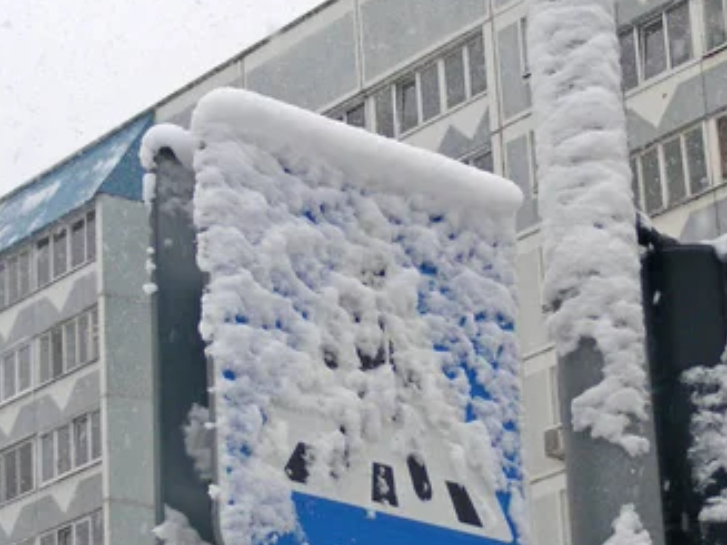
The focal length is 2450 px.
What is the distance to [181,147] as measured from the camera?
4175 mm

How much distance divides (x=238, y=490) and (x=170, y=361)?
0.27 m

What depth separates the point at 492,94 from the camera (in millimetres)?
45252

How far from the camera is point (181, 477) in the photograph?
157 inches

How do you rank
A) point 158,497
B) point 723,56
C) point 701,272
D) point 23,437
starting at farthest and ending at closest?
point 23,437 > point 723,56 > point 701,272 > point 158,497

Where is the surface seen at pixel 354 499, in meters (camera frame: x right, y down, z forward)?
(-0.01, 0.38, 4.12)

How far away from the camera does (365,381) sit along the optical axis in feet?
13.8

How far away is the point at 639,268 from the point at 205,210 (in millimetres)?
972

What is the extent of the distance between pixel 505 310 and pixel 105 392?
153 feet

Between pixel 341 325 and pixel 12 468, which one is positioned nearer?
pixel 341 325

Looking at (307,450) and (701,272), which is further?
(701,272)

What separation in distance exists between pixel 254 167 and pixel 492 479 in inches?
28.0

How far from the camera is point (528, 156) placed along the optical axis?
144 ft

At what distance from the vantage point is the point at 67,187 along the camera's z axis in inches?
2145

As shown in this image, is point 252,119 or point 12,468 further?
point 12,468

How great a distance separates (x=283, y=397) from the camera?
160 inches

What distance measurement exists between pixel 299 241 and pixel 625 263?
72 cm

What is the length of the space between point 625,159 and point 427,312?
0.54 meters

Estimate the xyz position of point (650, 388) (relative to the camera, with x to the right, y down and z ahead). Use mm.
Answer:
(544, 219, 4647)

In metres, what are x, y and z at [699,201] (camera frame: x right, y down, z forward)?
(5.56, -1.18, 40.66)

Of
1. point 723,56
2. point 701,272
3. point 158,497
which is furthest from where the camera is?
point 723,56

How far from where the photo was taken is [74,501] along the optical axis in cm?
5157

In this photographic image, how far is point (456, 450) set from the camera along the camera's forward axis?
14.2 feet
